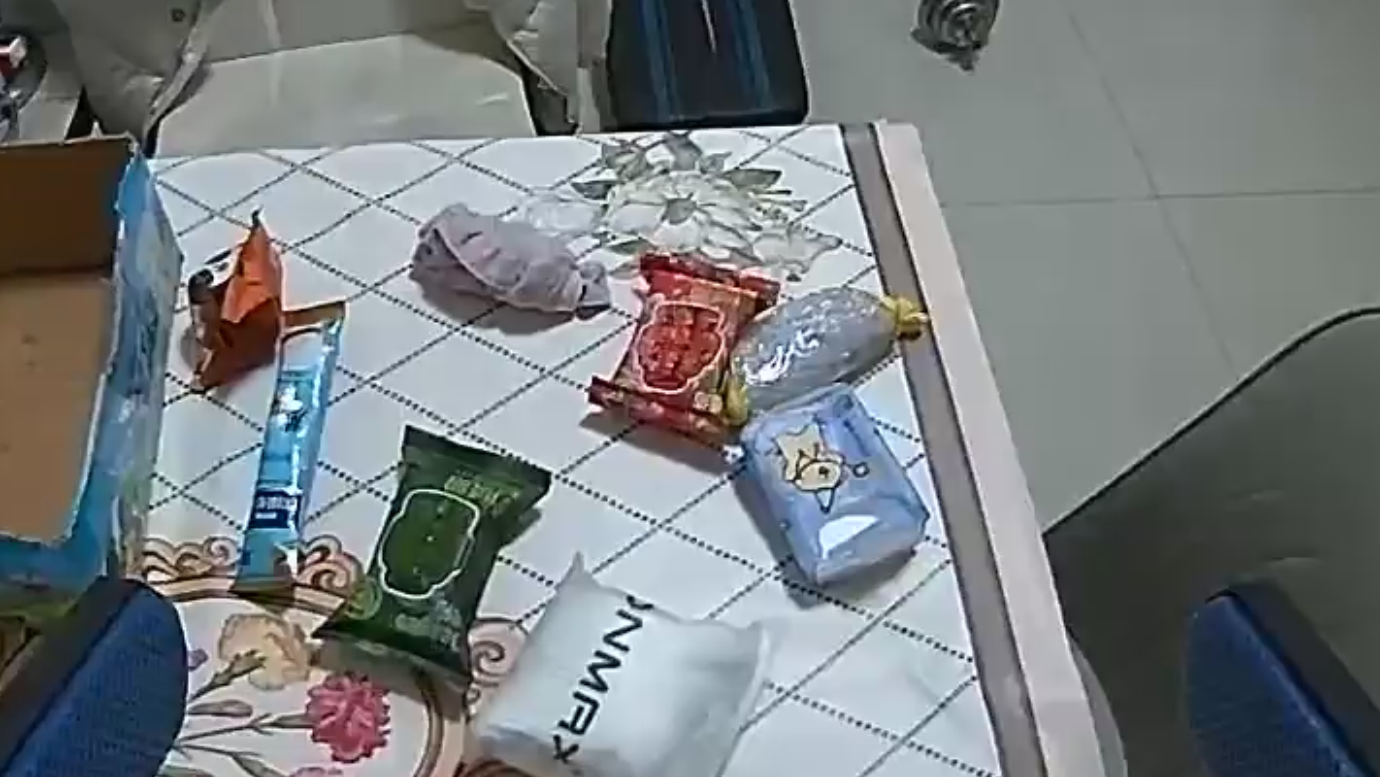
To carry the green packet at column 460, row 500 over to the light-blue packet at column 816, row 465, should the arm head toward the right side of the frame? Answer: Yes
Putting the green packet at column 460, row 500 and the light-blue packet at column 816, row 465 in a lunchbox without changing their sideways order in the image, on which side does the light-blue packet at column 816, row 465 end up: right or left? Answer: Right
